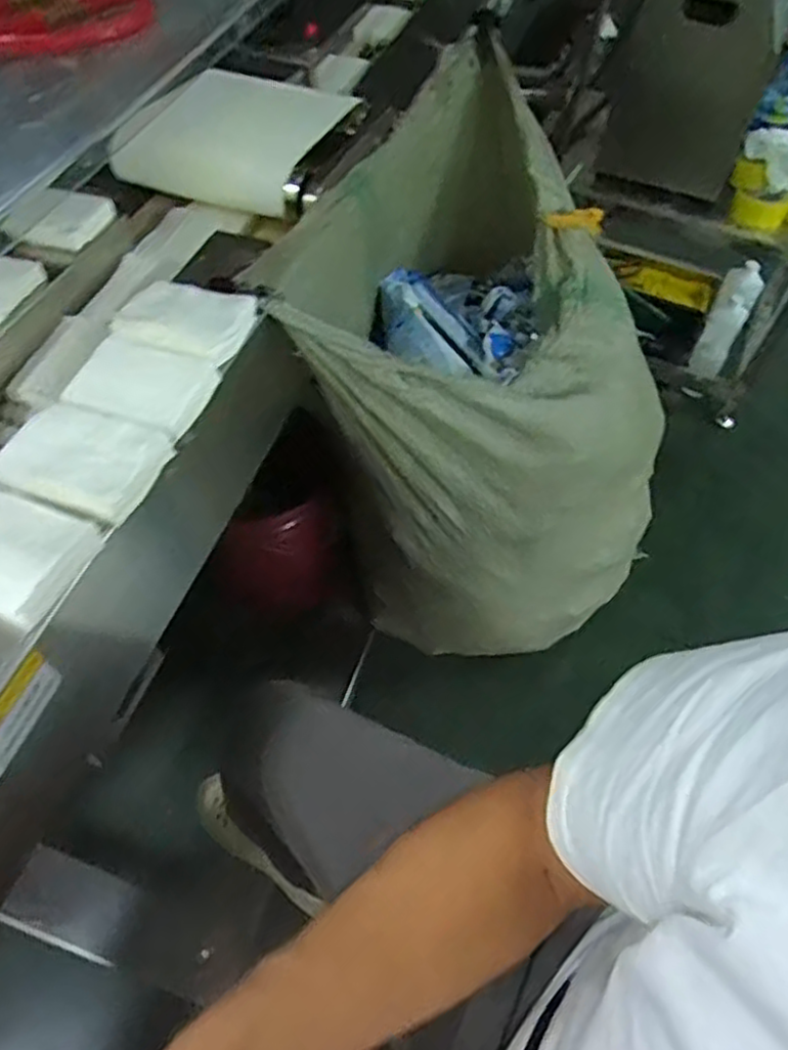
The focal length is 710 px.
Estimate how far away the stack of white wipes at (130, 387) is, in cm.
54.7
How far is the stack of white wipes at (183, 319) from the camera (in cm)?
58.8
